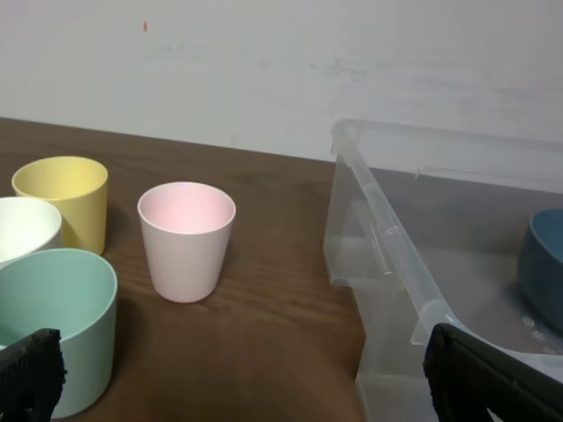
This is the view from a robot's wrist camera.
To line up with the green cup at (51,291), the gripper must shift left.
Along where the gripper points, the separation between its tips and the pink cup at (185,210) is 0.237 m.
Projected onto the approach axis, the distance from the fingertips to the blue bowl at (561,242) comes to 0.265 m.
Taken left-right from the claw, the blue bowl at (561,242) is located 0.334 m right.
The lateral offset of the white cup at (6,227) from the gripper fingertips is 0.178 m left.
The remaining forward travel before the fingers are even with the green cup at (51,291) is 0.133 m.
The white cup at (6,227) is at a depth of 0.291 m.
Compared with the fingertips, the pink cup at (185,210) sits off to the side by 0.046 m left.
